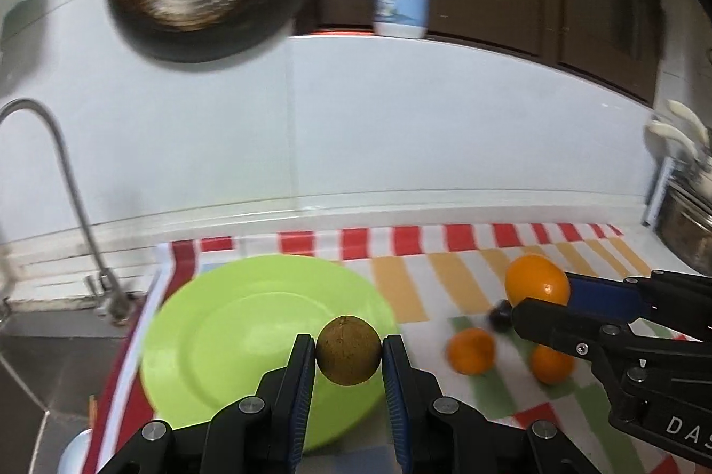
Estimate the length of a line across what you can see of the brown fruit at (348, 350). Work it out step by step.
True size ≈ 2.8 cm
Edges: (348, 314), (348, 386)
Size in pixels = 386 - 314 = 72 px
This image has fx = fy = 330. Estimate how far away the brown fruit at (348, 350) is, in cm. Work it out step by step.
Distance from the camera = focal length * true size / size in pixels = 330 * 2.8 / 72 = 12.8 cm
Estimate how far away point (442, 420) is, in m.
0.074
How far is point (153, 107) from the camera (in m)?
0.281
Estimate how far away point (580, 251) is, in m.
0.400
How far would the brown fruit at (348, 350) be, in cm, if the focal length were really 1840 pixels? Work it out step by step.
Distance from the camera = focal length * true size / size in pixels = 1840 * 2.8 / 72 = 71.6 cm
